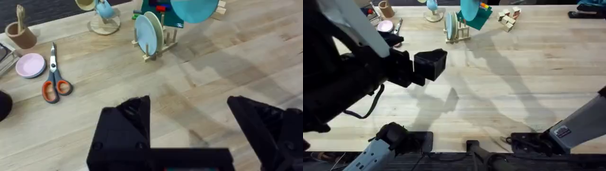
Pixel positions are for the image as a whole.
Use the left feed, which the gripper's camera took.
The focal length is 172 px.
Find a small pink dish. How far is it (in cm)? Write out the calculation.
Position in the image: (31, 64)
Edge pixels: (15, 65), (46, 65)
Size in pixels = 46 - 15 = 31 px
True size ~ 8.7 cm
Distance from the camera = focal length * true size / size in pixels = 172 * 8.7 / 31 = 48.3 cm
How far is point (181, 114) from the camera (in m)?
0.471
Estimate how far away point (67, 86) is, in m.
0.494
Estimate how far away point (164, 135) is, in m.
0.447
